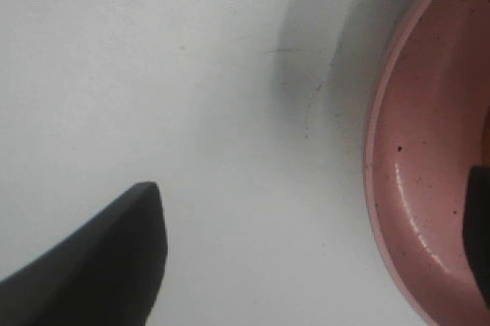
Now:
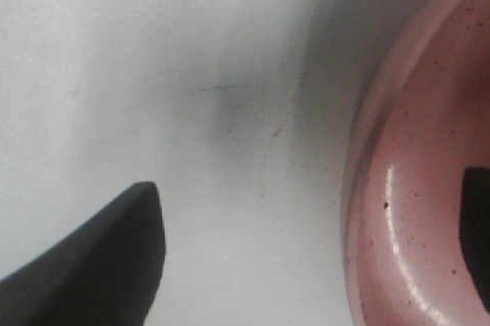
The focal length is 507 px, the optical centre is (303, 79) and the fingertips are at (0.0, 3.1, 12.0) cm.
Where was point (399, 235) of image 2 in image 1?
[409, 175]
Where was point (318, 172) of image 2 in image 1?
[349, 120]
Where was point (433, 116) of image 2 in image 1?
[437, 79]
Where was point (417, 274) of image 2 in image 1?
[423, 210]
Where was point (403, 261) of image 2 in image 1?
[411, 197]
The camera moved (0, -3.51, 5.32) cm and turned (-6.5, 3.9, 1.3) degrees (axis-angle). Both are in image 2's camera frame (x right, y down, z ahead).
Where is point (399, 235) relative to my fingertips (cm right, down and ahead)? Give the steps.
Same point in image 1: (409, 175)
Lens distortion: small
Corrected for the turn = (409, 175) rotated by (6.5, -3.9, -1.3) degrees = (374, 114)
Disparity in y = 114 − 235 = -121 px
Pixels from centre = 114 − 79 = 35 px
Depth = (focal length × move down − pixels from centre × move ahead) / disparity = (507 × (-3.51) − 35 × 5.32) / (-121) = (-1779.57 − 186.2) / (-121) = -1965.77 / (-121) = 16.2 cm
Right of the camera = (x − centre x) × depth / focal length = (399 − 303) × 16.2 / 507 = 3.1 cm
Down from the camera = (y − centre y) × depth / focal length = (235 − 79) × 16.2 / 507 = 5.0 cm
From the fingertips = (right, down, depth) − fingertips = (3.1, 5.0, 16.2) − (0.0, 3.1, 12.0) = (3.1, 1.9, 4.2) cm
Is that point where the fingertips would close? no
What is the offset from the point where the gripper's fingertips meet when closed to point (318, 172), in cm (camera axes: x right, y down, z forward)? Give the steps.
Same point in image 1: (349, 120)
Lens distortion: small
Corrected for the turn = (349, 120) rotated by (6.5, -3.9, -1.3) degrees = (315, 62)
Disparity in y = 62 − 172 = -110 px
Pixels from centre = 62 − 79 = -17 px
Depth = (focal length × move down − pixels from centre × move ahead) / disparity = (507 × (-3.51) − (-17) × 5.32) / (-110) = (-1779.57 − (-90.44)) / (-110) = -1689.13 / (-110) = 15.4 cm
Right of the camera = (x − centre x) × depth / focal length = (318 − 303) × 15.4 / 507 = 0.5 cm
Down from the camera = (y − centre y) × depth / focal length = (172 − 79) × 15.4 / 507 = 2.8 cm
From the fingertips = (right, down, depth) − fingertips = (0.5, 2.8, 15.4) − (0.0, 3.1, 12.0) = (0.5, -0.3, 3.4) cm
Is that point where the fingertips would close? no
